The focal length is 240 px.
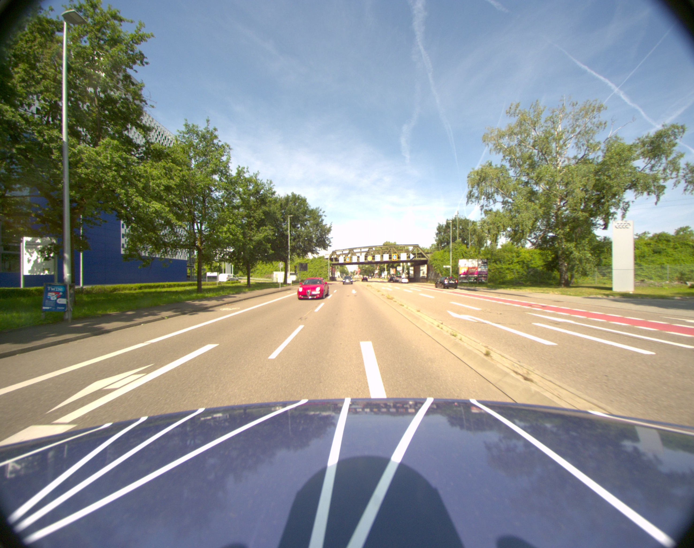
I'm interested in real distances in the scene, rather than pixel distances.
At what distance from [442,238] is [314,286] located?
56899 mm

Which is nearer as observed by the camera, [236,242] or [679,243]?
[236,242]

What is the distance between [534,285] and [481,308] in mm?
24891

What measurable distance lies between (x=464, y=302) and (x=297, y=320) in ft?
34.0

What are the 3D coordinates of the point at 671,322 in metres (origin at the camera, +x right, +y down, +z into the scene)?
(12.43, 1.74, 9.37)

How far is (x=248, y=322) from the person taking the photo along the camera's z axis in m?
9.10

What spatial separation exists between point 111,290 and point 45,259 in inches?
203

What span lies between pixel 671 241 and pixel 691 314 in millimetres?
34280

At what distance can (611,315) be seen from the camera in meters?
10.6

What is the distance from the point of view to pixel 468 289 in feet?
94.0

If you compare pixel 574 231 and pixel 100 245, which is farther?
pixel 100 245

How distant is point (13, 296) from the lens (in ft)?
48.0

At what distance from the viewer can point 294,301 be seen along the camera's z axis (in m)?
15.6

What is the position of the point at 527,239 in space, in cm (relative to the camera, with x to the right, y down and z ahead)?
(1623, -338, 2212)

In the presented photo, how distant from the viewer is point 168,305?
12.9 metres

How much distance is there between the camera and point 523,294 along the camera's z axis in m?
20.7

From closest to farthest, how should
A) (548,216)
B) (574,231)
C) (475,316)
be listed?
(475,316)
(548,216)
(574,231)

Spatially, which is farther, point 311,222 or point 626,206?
point 311,222

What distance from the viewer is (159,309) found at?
11.7 metres

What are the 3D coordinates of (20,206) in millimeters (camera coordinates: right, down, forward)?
(-15691, -3375, 11656)

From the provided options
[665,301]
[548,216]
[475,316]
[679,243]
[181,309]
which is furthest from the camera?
[679,243]

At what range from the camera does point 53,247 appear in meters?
14.4

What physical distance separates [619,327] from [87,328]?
674 inches
